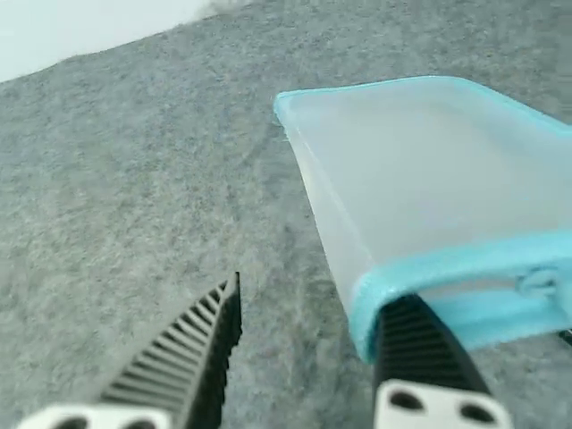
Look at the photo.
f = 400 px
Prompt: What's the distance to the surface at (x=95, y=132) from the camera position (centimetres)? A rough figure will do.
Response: 29 cm

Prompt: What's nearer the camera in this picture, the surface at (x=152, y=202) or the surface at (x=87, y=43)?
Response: the surface at (x=152, y=202)

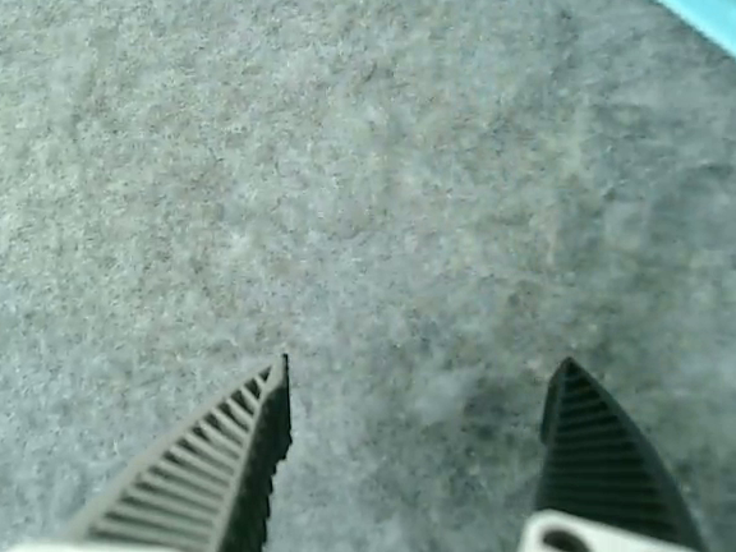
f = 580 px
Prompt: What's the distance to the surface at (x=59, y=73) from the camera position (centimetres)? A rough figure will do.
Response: 20 cm

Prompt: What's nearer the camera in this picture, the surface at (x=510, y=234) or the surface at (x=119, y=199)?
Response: the surface at (x=510, y=234)

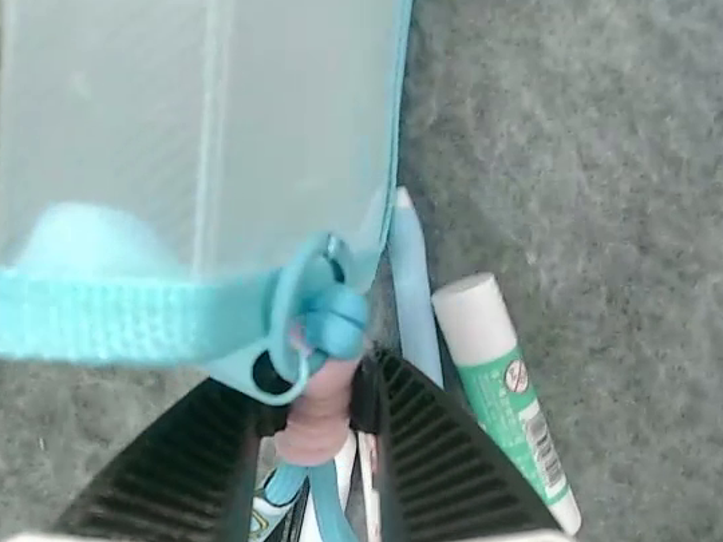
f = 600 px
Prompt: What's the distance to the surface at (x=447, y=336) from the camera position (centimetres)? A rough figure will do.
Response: 18 cm

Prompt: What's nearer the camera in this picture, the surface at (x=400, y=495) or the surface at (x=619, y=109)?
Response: the surface at (x=400, y=495)

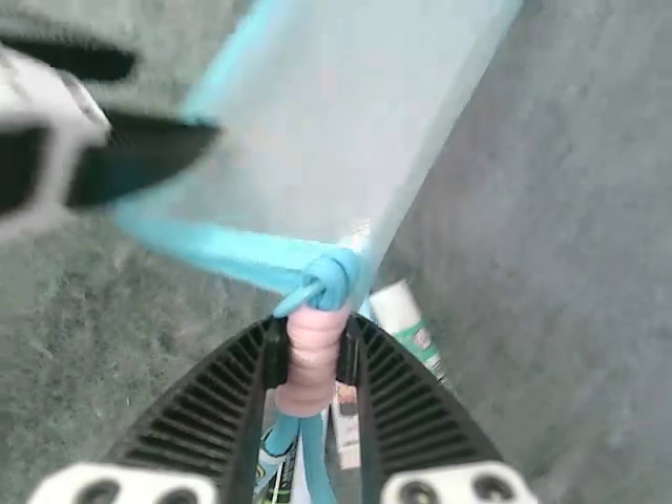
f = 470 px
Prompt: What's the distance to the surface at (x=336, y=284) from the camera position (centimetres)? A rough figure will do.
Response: 12 cm

